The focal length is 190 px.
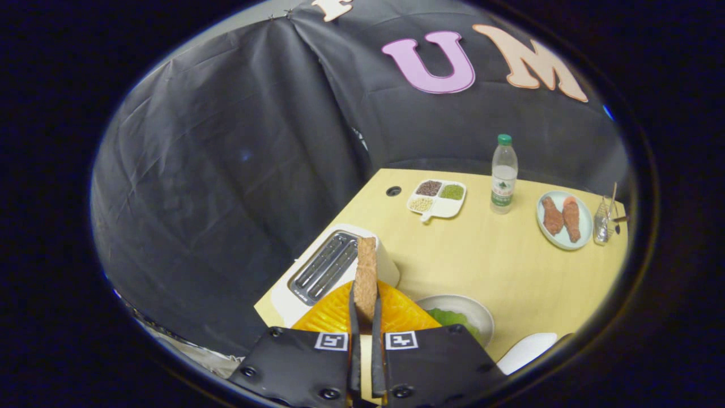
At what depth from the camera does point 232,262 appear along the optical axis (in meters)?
0.577

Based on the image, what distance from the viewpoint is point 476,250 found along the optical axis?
0.354 m

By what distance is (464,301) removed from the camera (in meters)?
0.261

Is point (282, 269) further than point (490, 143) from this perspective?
Yes

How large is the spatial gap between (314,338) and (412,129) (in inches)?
28.82

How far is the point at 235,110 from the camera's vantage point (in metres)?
0.445

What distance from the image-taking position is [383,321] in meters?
0.084

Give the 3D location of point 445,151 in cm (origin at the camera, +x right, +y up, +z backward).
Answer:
(29.5, 25.9, -62.6)

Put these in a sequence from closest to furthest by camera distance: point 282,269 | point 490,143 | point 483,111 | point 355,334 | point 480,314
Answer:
point 355,334 < point 480,314 < point 483,111 < point 490,143 < point 282,269

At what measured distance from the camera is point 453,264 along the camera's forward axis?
13.84 inches

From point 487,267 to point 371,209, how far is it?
15.39 inches

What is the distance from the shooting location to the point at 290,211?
712 mm

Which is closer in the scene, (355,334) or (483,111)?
(355,334)

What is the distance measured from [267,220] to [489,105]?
92.0 cm

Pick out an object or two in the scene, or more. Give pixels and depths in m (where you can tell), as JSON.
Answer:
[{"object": "orange ribbed plate", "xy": [334, 311], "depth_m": 0.092}, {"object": "water bottle", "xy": [503, 175]}, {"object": "toaster", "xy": [334, 266], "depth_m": 0.269}, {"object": "small glass holder", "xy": [603, 221]}, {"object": "table", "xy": [510, 266], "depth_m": 0.287}]

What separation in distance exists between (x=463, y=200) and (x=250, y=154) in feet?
2.364

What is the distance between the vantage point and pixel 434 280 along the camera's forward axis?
1.120ft

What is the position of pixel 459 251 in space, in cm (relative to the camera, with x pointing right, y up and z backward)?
(20.5, -10.2, -37.1)
